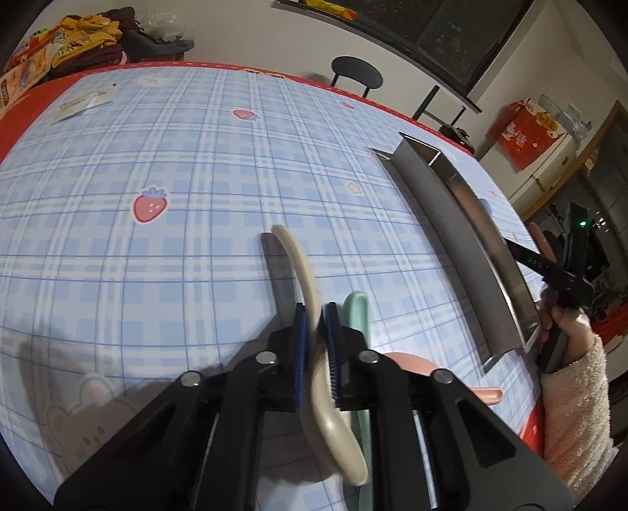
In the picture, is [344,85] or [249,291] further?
[344,85]

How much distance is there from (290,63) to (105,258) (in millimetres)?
1194

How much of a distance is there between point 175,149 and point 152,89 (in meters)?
0.163

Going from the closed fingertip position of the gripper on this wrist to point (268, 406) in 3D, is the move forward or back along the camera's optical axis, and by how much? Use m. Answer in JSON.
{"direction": "back", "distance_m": 0.069}

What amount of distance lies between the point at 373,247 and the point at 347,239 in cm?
2.4

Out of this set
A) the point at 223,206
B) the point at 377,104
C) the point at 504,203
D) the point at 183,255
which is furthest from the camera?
the point at 504,203

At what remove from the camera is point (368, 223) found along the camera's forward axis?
0.653ft

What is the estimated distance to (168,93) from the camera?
209mm

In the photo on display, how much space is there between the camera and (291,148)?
0.219 metres

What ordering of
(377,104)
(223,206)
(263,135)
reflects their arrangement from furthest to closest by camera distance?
(377,104) > (263,135) > (223,206)

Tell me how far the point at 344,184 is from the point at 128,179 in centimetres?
18.4

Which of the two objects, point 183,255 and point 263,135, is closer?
point 183,255

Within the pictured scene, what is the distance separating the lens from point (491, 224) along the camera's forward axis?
24.4 cm

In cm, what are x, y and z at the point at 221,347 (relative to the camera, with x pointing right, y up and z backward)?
(-4.5, -4.6, -10.5)

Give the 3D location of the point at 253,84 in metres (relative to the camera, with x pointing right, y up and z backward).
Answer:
(-0.091, 0.252, -0.292)

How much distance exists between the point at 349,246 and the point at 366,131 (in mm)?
240

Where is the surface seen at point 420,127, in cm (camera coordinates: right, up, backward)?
(27.3, 31.7, -51.6)

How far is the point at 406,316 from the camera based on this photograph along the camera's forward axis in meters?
0.160

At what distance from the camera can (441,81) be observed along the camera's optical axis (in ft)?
3.537

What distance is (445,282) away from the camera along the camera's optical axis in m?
0.199

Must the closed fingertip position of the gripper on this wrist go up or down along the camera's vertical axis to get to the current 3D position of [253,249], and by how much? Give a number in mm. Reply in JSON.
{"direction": "up", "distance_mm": 36}

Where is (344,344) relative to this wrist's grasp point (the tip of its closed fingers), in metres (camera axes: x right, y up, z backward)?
(0.011, 0.001, 0.047)

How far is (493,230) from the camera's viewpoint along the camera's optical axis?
0.242m

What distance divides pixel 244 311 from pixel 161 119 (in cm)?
20.6

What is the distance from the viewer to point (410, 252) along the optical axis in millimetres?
201

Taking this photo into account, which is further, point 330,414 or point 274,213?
point 274,213

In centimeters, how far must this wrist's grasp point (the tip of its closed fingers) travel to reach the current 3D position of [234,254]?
5.7
